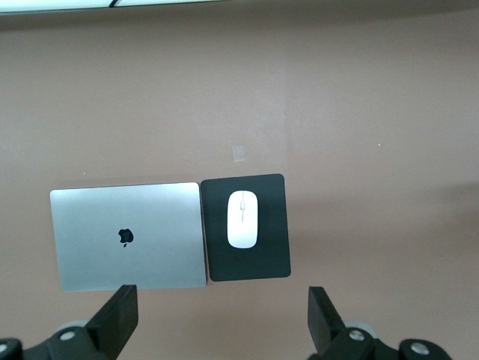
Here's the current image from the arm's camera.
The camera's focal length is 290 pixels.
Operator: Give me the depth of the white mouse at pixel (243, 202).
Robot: About 566 millimetres.
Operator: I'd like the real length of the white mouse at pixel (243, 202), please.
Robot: About 114 millimetres.
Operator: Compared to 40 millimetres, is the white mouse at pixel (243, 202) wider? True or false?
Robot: True.
